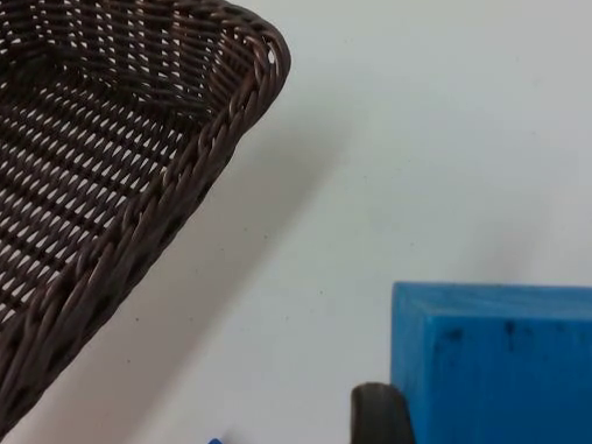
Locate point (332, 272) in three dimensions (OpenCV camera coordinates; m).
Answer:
(0.023, 0.032, 0.453)

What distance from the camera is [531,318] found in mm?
93

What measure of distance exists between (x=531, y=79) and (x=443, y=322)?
18.45 inches

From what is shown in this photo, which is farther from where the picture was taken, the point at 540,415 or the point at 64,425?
the point at 64,425

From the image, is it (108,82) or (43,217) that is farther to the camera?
(108,82)

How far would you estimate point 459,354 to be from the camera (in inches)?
3.65

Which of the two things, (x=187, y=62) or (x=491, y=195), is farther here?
(x=491, y=195)

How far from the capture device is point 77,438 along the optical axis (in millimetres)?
413

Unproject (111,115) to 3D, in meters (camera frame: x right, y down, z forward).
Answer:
(-0.125, -0.072, 0.482)

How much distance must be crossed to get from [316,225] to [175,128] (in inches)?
4.44

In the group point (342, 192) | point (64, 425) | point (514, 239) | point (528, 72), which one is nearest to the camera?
point (64, 425)

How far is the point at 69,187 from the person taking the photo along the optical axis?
0.451 meters

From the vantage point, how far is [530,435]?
91 millimetres

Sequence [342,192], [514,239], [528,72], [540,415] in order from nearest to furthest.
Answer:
[540,415] → [514,239] → [342,192] → [528,72]

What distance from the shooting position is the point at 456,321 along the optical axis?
3.69 inches

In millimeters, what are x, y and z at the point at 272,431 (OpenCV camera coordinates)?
(-14, 119, 400)

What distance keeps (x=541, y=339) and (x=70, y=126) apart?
43.8 centimetres

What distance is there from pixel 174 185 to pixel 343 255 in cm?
16.0

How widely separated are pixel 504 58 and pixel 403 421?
48.2cm

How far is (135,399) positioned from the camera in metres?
0.422

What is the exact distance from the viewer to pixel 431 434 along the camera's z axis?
9.2 centimetres

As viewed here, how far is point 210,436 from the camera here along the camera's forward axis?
403 mm
